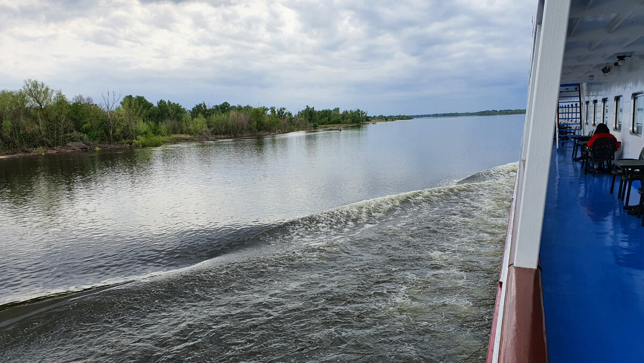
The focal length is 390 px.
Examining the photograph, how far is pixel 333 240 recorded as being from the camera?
905 cm

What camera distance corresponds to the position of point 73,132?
49219 millimetres

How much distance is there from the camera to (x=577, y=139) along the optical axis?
40.6 feet

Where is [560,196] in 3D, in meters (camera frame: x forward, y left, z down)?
(6.80, -4.18, 0.26)

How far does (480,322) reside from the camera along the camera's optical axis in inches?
200

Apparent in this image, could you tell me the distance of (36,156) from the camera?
41.2 meters

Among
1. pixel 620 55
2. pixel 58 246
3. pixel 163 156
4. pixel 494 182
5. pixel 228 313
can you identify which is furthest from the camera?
pixel 163 156

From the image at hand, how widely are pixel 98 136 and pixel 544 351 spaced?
193ft

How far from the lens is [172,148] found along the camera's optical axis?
45.9 metres

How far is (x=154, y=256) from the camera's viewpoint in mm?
8555

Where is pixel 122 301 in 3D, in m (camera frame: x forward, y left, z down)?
(6.47, 3.33, 2.00)

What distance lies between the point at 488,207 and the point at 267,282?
7421 millimetres

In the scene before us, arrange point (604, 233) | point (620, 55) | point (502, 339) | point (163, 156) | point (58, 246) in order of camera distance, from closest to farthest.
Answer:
point (502, 339)
point (604, 233)
point (620, 55)
point (58, 246)
point (163, 156)

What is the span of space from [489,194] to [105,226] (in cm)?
1227

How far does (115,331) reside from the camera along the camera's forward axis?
18.1ft

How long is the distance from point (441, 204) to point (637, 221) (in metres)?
7.16

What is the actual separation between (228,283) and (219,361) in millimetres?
2264

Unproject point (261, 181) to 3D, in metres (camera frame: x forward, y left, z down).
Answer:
(18.17, 2.83, 0.00)

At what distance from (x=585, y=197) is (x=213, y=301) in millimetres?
6450

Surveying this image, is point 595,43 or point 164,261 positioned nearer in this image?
point 595,43

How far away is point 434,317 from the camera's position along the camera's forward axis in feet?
17.3

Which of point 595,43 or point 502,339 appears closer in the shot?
point 502,339
